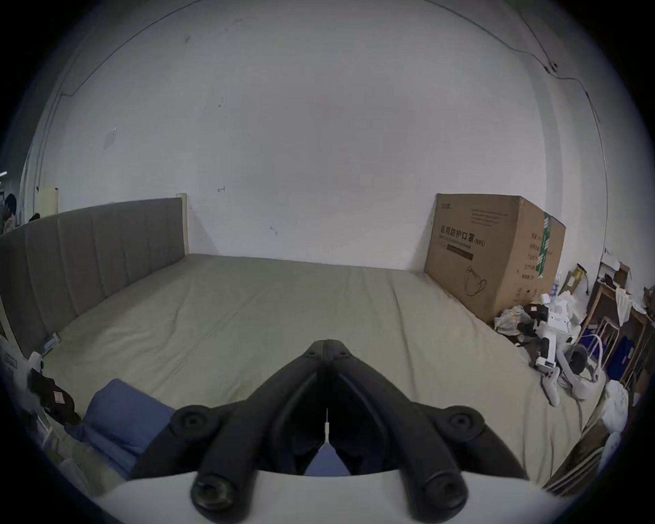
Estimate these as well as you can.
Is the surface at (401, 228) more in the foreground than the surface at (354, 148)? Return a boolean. False
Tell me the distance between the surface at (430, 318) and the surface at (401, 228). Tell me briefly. About 0.599 m, straight-line.
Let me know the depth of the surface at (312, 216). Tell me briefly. I'd estimate 1.014 m.
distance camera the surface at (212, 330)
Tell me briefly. Approximately 0.430 m.
